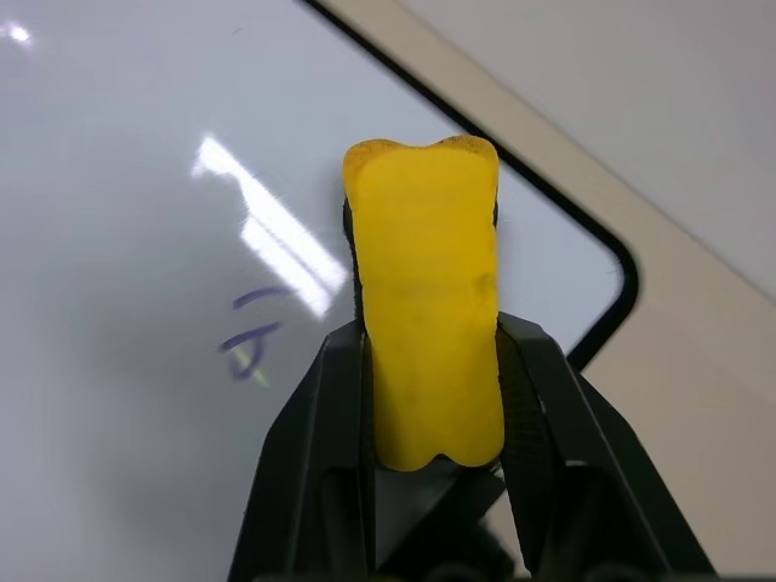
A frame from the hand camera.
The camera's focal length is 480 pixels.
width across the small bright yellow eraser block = 2.6 centimeters
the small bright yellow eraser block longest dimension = 6.1 centimeters
